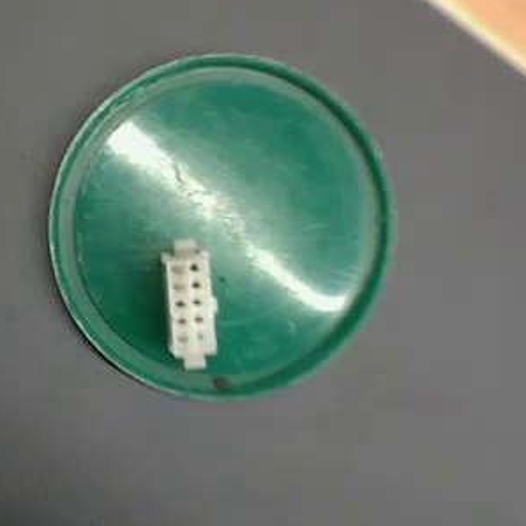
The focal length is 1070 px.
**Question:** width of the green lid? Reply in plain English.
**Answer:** The green lid: about 3.7 inches.

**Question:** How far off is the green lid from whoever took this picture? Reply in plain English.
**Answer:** Estimated at 11.4 inches.

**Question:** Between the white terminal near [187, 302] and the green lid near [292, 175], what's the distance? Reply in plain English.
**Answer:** It's about 1.9 inches.

